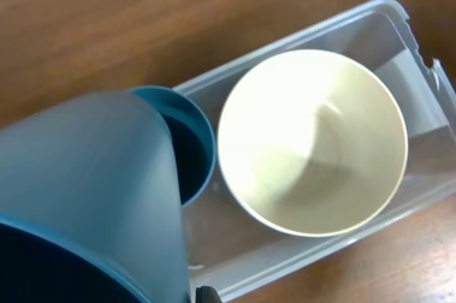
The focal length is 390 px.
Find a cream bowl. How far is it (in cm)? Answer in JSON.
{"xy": [314, 140], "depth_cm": 40.8}
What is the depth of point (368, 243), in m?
0.429
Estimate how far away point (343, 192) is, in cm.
38.0
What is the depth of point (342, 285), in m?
0.424
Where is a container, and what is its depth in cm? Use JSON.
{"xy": [242, 254], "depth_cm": 42.6}
